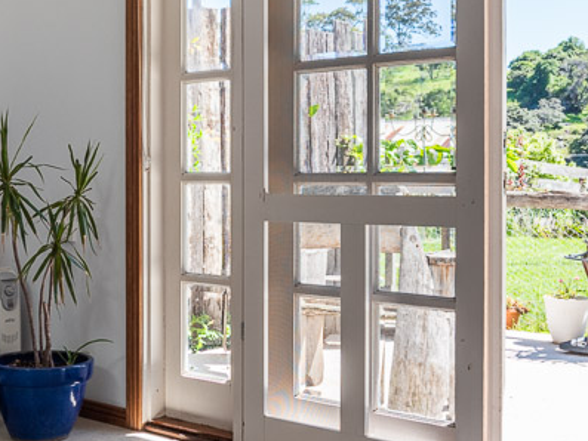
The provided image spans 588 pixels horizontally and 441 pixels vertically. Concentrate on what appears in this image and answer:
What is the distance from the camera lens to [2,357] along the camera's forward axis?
11.6ft

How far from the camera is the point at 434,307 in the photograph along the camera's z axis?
2917 mm

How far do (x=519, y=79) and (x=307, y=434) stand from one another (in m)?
6.55

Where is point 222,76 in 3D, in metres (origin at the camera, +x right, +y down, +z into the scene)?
(-0.26, -0.53, 3.40)

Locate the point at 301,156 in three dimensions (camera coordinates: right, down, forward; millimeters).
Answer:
(23, -216, 3178)

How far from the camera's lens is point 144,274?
3.55 metres

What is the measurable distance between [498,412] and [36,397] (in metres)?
1.55

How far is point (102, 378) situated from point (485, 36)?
6.58 feet

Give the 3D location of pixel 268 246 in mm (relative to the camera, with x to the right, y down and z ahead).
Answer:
(-89, 87, 3248)

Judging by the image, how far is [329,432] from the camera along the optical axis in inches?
123

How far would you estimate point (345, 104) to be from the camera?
3.07 m

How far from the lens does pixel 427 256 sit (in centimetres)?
293

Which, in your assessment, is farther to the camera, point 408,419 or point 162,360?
point 162,360

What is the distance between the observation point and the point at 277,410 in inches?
128

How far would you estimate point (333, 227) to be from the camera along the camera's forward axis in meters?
3.11

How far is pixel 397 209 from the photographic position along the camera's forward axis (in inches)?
116

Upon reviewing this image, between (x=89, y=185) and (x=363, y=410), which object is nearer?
(x=363, y=410)

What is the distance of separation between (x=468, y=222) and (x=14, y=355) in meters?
1.81

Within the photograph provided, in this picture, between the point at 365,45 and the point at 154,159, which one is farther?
the point at 154,159

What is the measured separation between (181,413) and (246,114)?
3.90 ft

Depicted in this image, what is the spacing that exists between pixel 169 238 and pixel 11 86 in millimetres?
1078
